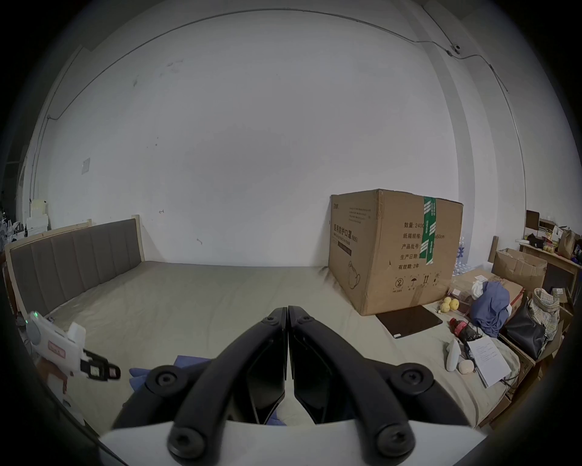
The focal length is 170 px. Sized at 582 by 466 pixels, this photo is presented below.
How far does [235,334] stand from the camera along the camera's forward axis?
0.49 meters

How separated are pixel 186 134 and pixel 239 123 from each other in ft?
1.35

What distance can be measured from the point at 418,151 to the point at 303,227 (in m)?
1.20

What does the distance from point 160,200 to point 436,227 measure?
1.68 metres

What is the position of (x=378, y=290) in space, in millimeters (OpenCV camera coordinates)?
(338, 222, 589)

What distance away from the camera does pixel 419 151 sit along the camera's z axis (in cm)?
109.3

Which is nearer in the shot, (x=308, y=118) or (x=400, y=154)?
(x=308, y=118)

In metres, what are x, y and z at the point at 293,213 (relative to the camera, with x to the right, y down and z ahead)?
(0.014, -0.132, 1.130)

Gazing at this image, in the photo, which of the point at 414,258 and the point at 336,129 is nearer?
the point at 414,258

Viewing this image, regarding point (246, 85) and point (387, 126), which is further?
point (387, 126)

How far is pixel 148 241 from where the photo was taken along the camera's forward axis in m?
1.08

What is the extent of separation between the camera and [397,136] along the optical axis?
106.5 cm

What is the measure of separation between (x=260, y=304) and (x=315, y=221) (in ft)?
2.18

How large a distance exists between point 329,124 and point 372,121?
36.0 cm

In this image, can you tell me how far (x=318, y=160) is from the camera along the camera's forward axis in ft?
3.54

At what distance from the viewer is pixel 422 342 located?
0.39 meters

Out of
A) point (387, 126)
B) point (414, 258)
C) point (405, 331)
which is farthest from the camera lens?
point (387, 126)

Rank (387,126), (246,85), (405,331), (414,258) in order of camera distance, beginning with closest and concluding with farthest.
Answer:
(405,331) < (414,258) < (246,85) < (387,126)

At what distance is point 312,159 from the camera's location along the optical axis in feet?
3.52

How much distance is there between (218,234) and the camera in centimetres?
111.9

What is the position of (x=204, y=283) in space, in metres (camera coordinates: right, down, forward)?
(-0.476, 0.273, 0.844)

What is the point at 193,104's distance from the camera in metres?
0.93

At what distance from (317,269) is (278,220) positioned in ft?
1.37
